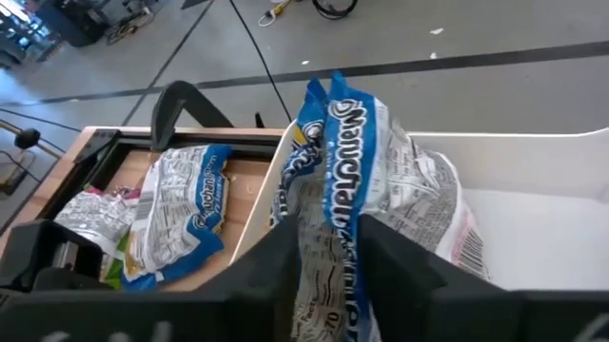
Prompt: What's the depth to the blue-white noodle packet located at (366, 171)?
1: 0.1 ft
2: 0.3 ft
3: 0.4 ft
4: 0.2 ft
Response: 3

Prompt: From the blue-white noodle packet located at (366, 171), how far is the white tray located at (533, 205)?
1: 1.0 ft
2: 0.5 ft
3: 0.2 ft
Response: 2

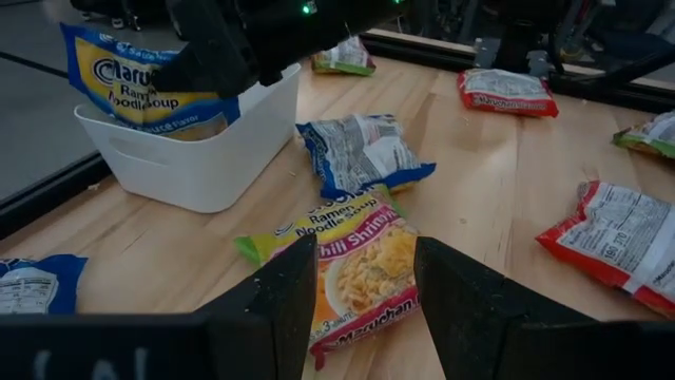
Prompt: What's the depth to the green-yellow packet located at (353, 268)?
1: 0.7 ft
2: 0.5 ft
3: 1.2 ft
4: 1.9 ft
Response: 1

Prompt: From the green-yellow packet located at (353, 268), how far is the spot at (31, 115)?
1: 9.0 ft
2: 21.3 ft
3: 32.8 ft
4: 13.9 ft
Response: 1

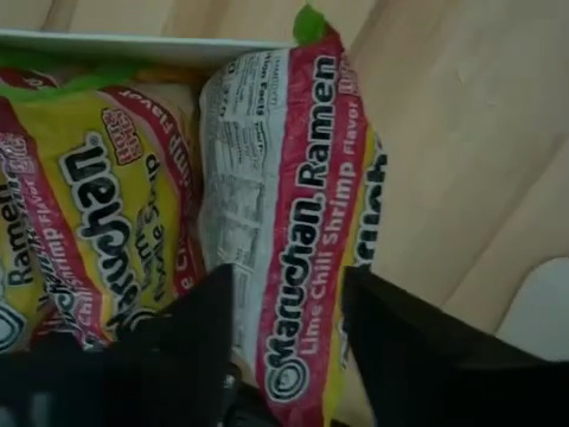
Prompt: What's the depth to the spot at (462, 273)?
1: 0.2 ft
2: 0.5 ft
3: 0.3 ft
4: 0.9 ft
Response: 4

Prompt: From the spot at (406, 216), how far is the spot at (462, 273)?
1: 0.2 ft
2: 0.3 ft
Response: 1

